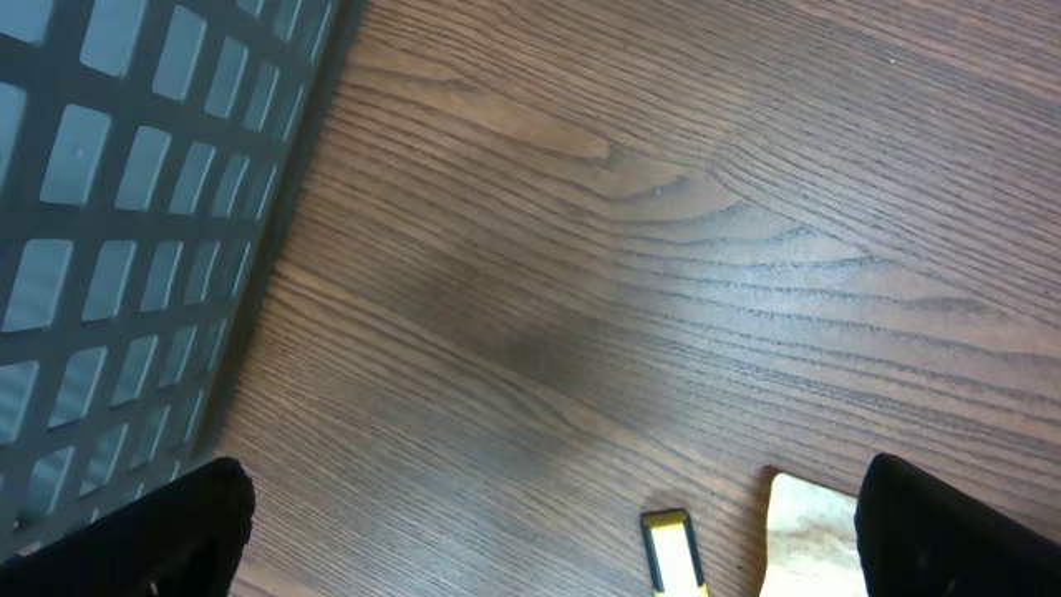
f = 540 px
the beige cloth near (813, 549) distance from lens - 26 centimetres.
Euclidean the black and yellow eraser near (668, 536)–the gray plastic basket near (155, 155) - 26 centimetres.
